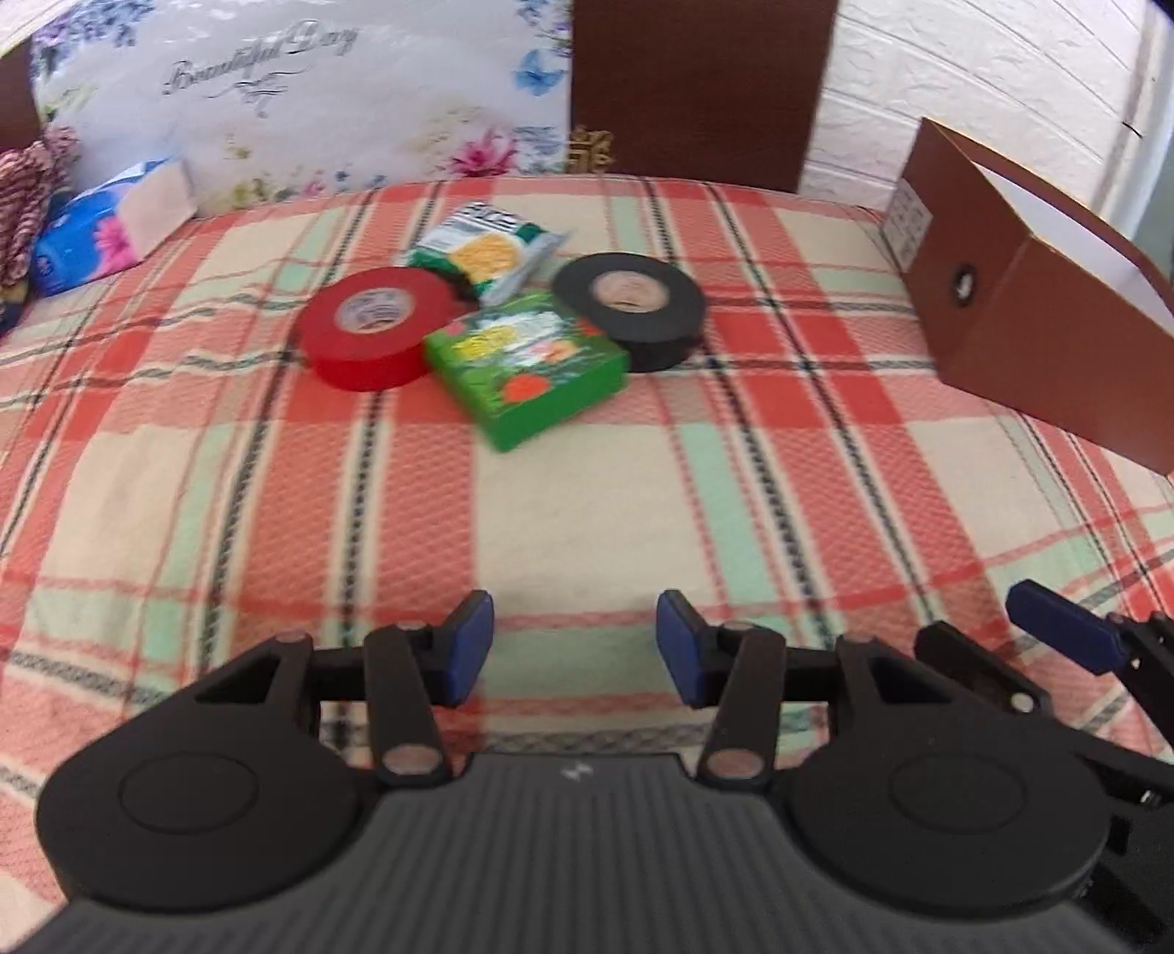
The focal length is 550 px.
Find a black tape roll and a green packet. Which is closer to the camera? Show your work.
Black tape roll: pixel (637, 299), depth: about 25.0 cm
Green packet: pixel (523, 365), depth: about 20.5 cm
Depths: 20.5 < 25.0
Closer to the camera: green packet
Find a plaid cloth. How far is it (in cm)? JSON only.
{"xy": [193, 498], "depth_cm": 17.9}
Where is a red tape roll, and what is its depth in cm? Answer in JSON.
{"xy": [365, 329], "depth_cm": 22.4}
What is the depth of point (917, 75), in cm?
33.0
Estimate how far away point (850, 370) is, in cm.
25.4
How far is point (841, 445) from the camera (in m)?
0.222
